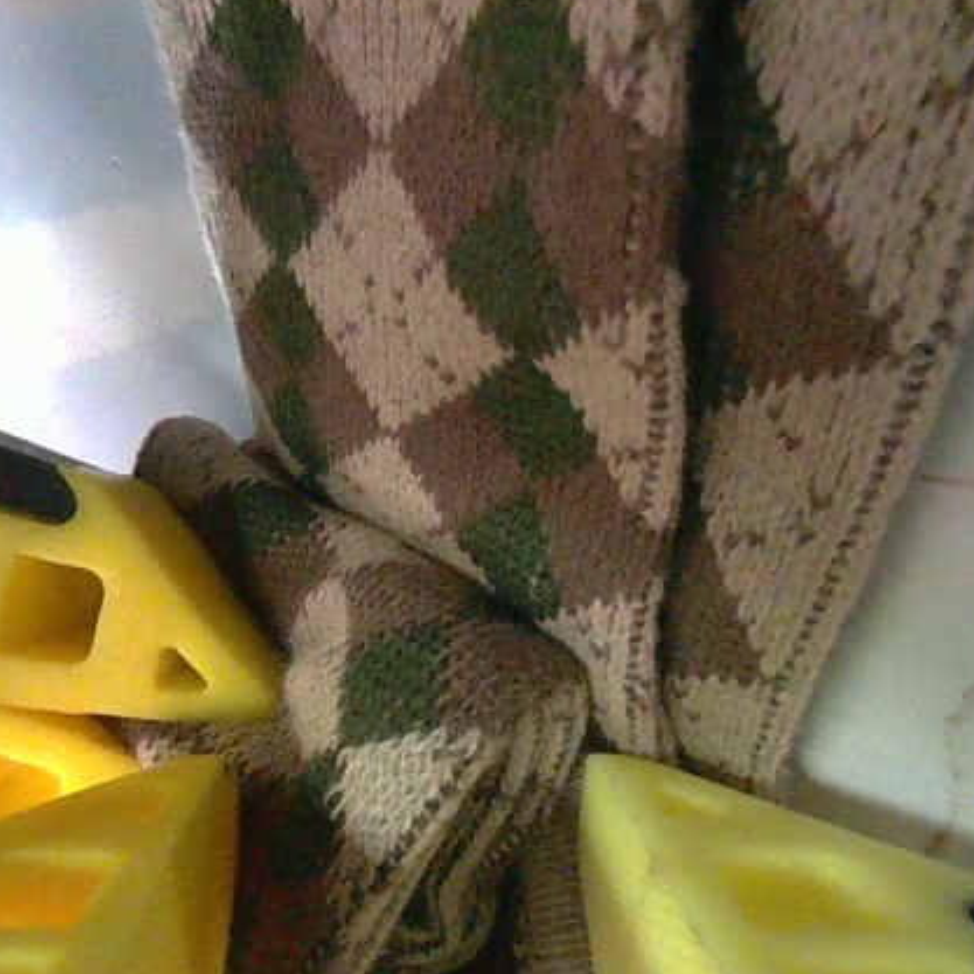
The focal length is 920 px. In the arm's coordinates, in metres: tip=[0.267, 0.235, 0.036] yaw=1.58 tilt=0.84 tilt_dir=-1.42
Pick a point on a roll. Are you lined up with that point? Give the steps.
Roll: at (426, 687)
Going straight down, the gripper lands at: (410, 802)
Offset right in the image ≈ 0.001 m
Offset up in the image ≈ 0.017 m
Image right, in the arm's axes = (cos(yaw), sin(yaw)) = (cos(1.58), sin(1.58)) = (-0.009, 1.000)
Image up, in the arm's axes = (-sin(yaw), cos(yaw)) = (-1.000, -0.009)
Move = offset right · image right + offset up · image up = 0.001 · (-0.009, 1.000) + 0.017 · (-1.000, -0.009) = (-0.017, 0.001) m
New position = tip + move = (0.267, 0.235) + (-0.017, 0.001) = (0.250, 0.236) m
Length of the move = √((-0.017)² + 0.001²) = 0.017 m
Lined up (within 0.02 m)? 0.017 < 0.02, so yes
